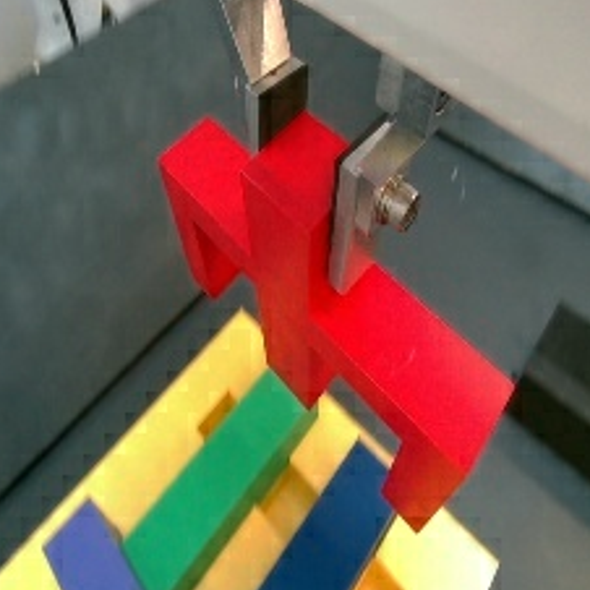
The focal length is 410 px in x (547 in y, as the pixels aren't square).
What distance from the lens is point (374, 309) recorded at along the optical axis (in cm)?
14.9

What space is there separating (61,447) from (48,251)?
12.8 cm

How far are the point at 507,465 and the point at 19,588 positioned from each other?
13.99 inches

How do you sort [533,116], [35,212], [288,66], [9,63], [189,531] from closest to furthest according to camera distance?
[533,116]
[288,66]
[189,531]
[35,212]
[9,63]

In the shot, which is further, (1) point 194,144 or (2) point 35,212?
(2) point 35,212

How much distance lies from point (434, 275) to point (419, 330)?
30.5cm

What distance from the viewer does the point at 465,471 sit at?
125mm

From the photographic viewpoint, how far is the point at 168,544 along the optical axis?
0.752 feet

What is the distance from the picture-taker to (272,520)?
0.908ft

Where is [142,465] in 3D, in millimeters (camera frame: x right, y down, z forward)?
(-107, 90, 280)

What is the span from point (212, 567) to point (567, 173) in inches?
19.21

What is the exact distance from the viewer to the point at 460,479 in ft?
0.419

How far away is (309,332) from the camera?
6.07 inches

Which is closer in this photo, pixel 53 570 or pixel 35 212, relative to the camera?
pixel 53 570

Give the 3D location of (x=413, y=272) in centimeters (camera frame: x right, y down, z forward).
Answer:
(12.5, -1.7, 43.5)

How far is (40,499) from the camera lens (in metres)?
0.324

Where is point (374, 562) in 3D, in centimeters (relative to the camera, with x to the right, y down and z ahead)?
(5.0, 12.6, 25.2)

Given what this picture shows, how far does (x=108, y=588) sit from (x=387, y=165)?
208 mm

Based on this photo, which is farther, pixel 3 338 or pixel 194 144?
pixel 3 338

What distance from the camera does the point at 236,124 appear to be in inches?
17.55

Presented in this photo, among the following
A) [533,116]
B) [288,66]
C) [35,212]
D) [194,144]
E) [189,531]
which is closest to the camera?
[533,116]

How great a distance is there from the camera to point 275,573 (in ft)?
0.724

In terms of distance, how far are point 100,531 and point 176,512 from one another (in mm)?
41
